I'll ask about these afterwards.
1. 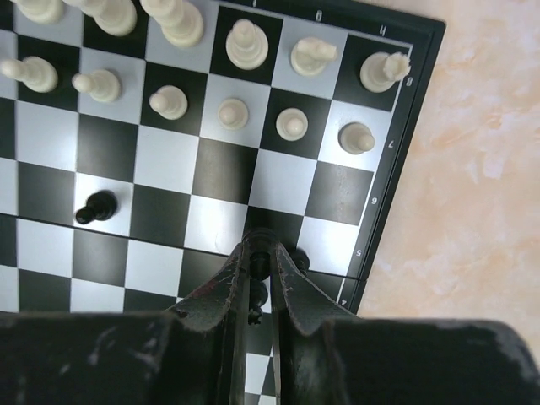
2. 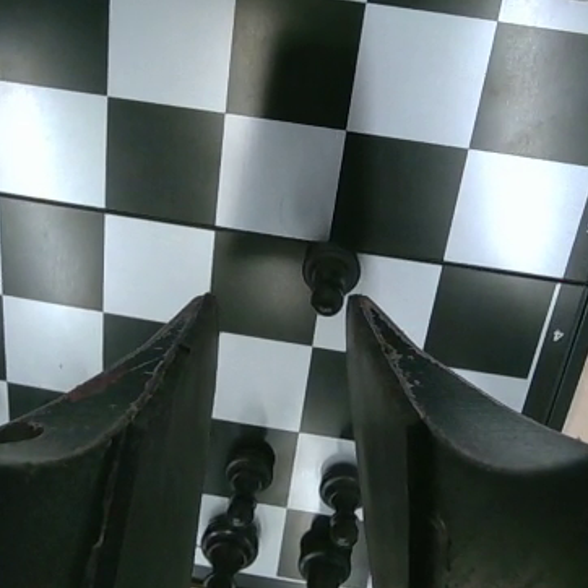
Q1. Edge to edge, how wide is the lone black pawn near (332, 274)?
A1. 1.4 cm.

